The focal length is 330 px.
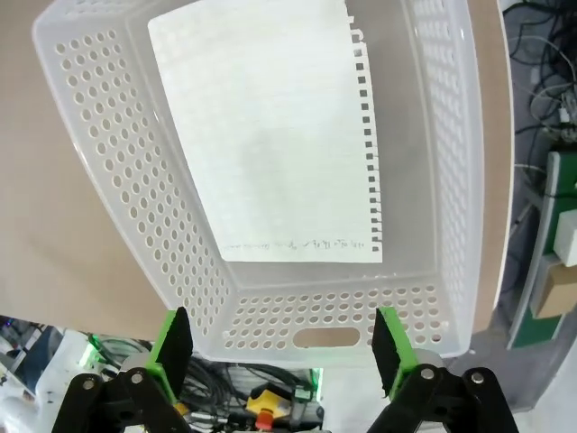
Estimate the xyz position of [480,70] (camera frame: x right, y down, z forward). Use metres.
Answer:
(0.118, -0.094, 0.161)

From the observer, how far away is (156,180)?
0.738ft

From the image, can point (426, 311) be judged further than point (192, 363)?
No

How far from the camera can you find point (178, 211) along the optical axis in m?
0.246

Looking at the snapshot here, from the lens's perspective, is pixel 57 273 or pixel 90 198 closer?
pixel 90 198

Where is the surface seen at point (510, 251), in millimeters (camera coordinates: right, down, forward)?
(894, 110, 1106)

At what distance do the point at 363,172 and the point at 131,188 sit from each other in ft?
0.515

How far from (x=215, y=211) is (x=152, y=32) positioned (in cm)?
14.6

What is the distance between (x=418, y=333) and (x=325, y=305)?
0.083 meters

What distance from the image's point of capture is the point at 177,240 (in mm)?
243

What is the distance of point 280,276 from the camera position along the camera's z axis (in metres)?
0.291

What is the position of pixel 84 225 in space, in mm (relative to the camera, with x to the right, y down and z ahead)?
(-225, 2, 314)

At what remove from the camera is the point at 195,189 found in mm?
259

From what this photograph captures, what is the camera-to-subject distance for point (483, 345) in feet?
4.646

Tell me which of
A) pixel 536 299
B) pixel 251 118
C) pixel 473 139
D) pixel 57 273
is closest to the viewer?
pixel 473 139

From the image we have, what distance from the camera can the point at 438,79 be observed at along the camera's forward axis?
151mm

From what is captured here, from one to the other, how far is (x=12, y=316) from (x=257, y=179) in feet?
2.639

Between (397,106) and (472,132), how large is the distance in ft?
0.243

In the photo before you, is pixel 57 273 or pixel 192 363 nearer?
pixel 57 273

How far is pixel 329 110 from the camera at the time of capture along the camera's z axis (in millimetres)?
197

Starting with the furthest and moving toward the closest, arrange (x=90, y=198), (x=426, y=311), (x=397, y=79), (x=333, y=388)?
(x=333, y=388) → (x=90, y=198) → (x=426, y=311) → (x=397, y=79)

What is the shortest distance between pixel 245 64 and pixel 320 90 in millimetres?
50

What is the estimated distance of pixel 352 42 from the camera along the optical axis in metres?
0.169
